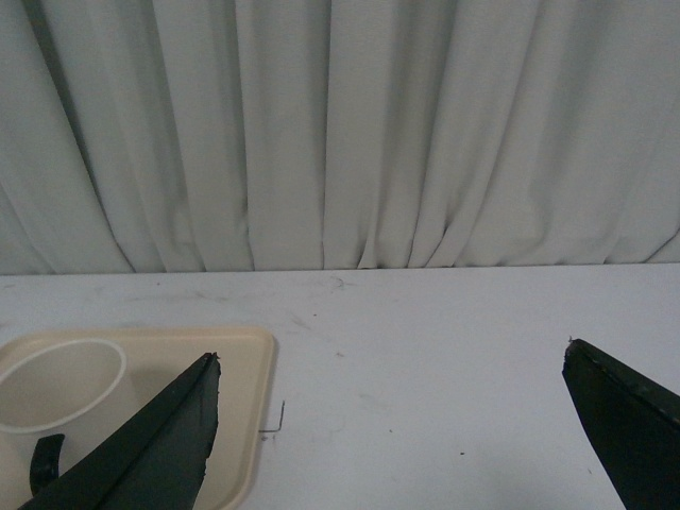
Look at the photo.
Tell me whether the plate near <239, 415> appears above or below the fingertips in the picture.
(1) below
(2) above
1

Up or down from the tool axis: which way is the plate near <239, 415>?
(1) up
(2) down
2

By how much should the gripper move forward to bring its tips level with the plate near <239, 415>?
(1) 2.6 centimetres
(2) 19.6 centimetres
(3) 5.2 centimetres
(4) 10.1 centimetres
2

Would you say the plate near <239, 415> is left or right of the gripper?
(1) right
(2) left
2

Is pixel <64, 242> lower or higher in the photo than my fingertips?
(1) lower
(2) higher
2

